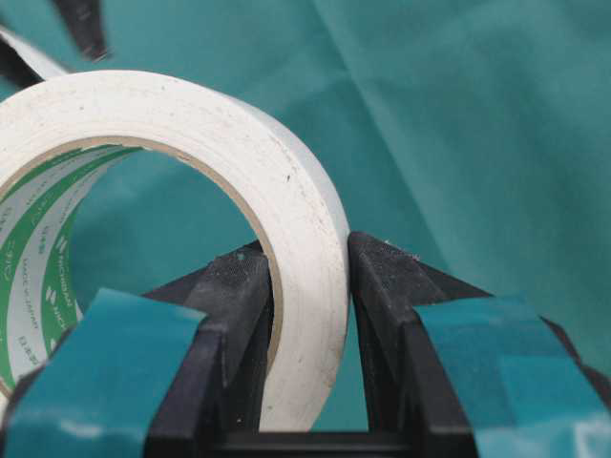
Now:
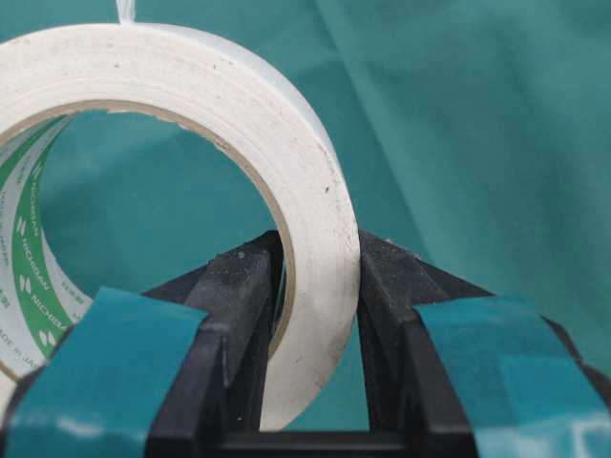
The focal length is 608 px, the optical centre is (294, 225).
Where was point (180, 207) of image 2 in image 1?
[183, 261]
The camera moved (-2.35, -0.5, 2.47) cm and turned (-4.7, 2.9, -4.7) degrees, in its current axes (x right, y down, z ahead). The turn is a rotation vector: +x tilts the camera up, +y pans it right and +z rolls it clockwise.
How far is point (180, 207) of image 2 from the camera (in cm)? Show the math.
In image 1: (183, 261)
Lens distortion: small
With the camera's turn undone = (183, 261) rotated by (4.7, -2.9, 4.7) degrees = (150, 201)
Parallax in x = 150 - 180 = -30 px
Pixels from centre = 150 - 294 = -144 px
Depth = (focal length × move right - pixels from centre × move ahead) / parallax = (608 × (-2.35) - (-144) × 2.47) / (-30) = (-1428.8 - (-355.68)) / (-30) = -1073.12 / (-30) = 35.8 cm
